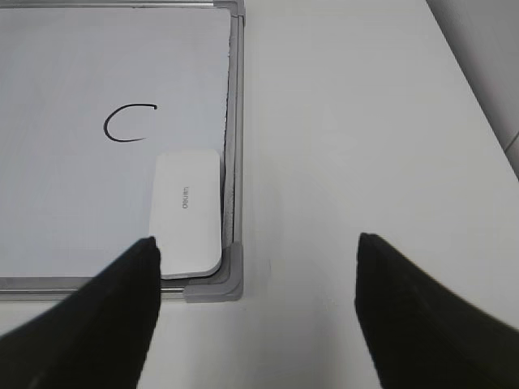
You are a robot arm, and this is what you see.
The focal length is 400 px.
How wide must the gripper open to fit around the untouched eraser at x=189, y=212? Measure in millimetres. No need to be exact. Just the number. 65
